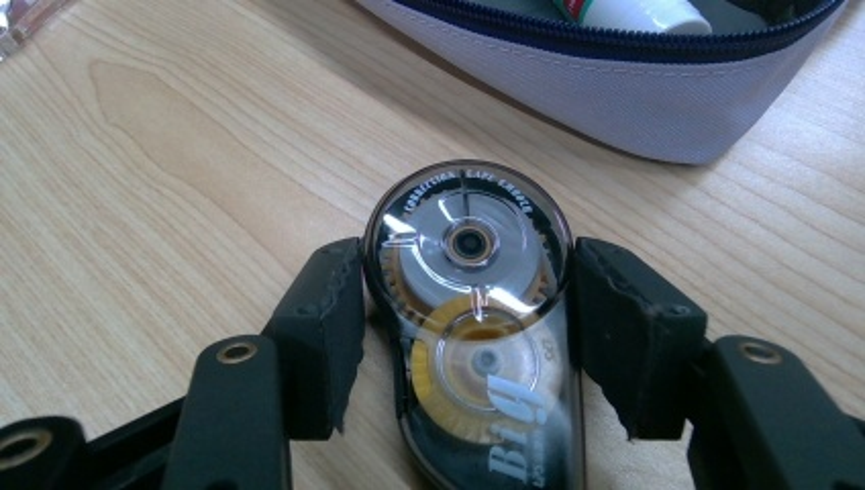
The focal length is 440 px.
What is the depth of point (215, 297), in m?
0.113
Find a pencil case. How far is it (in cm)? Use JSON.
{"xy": [666, 94], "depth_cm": 11.1}
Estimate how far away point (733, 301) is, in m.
0.111
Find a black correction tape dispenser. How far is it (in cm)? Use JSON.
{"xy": [466, 246], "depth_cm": 9.1}
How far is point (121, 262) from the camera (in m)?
0.118
